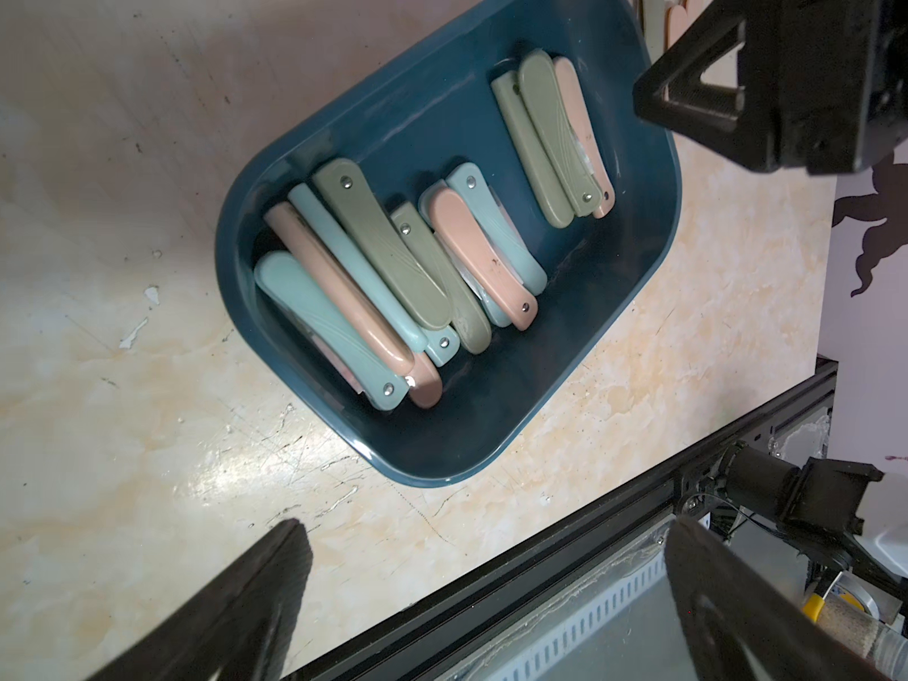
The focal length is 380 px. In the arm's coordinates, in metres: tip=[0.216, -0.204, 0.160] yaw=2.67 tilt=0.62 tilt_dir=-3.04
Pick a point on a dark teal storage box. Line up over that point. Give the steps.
Dark teal storage box: at (416, 121)
Spot straight below the gripper: (361, 402)
Offset right in the picture ≈ 0.041 m
Offset up in the picture ≈ 0.141 m
Picture right, in the arm's axes = (cos(yaw), sin(yaw)) = (cos(2.67), sin(2.67)) = (-0.891, 0.454)
Picture up, in the arm's axes = (-sin(yaw), cos(yaw)) = (-0.454, -0.891)
Move = offset right × picture right + offset up × picture up = 0.041 × (-0.891, 0.454) + 0.141 × (-0.454, -0.891) = (-0.101, -0.107) m
Goal = tip + move = (0.216, -0.204) + (-0.101, -0.107) = (0.115, -0.311) m
Length of the move = √((-0.101)² + (-0.107)²) = 0.147 m
Lined up before moving (within 0.02 m)? 0.147 ≥ 0.02, so no
